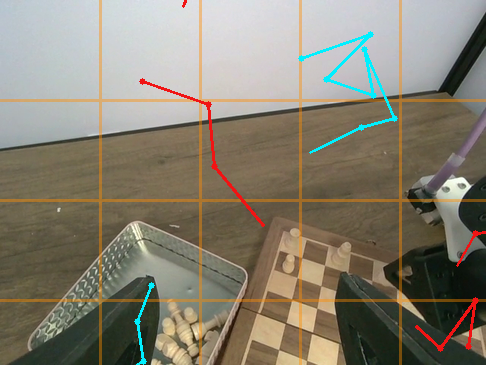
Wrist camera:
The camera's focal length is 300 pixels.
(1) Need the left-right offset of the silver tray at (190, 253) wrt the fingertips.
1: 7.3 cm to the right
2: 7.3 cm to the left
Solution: 2
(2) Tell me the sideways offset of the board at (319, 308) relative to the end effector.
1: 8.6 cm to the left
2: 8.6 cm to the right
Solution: 2
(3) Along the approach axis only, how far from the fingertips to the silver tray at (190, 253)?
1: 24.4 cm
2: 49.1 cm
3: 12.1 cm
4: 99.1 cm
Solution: 1
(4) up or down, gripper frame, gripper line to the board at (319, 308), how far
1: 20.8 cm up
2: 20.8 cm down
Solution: 2
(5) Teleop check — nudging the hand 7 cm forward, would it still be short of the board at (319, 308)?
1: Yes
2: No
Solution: 1
